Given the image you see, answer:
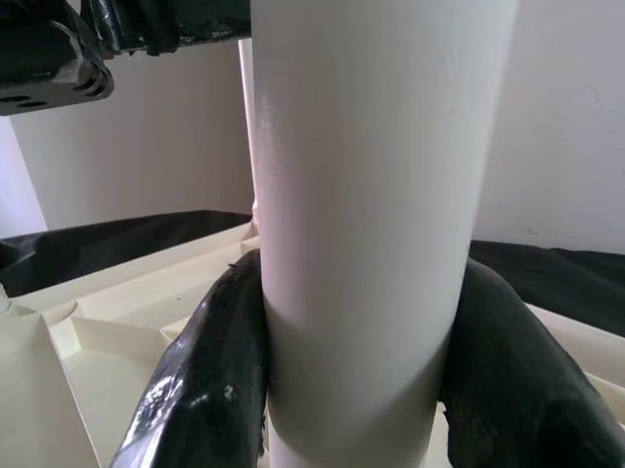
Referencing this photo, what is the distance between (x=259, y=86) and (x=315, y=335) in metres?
0.039

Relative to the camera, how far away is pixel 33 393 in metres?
0.317

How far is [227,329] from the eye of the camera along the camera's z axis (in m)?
0.064

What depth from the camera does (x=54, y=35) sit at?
0.255ft

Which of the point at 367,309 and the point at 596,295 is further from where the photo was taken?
the point at 596,295

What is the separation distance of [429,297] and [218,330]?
0.033m

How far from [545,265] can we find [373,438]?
452 mm

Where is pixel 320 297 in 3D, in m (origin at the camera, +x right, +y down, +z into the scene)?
(0.001, 0.010, 0.062)

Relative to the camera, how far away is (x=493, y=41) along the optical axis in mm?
56

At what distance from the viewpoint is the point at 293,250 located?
6.2 cm

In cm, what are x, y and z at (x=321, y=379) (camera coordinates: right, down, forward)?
(0.1, 2.4, 6.7)

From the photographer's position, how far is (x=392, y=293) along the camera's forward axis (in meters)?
0.060

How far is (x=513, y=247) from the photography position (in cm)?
46.7

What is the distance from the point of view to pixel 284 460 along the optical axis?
0.082m

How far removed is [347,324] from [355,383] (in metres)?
0.011

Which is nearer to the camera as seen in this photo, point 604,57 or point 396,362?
point 396,362

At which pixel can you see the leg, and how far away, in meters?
(363,193), 0.057 meters

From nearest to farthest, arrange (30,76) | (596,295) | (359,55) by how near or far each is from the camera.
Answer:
(359,55), (30,76), (596,295)
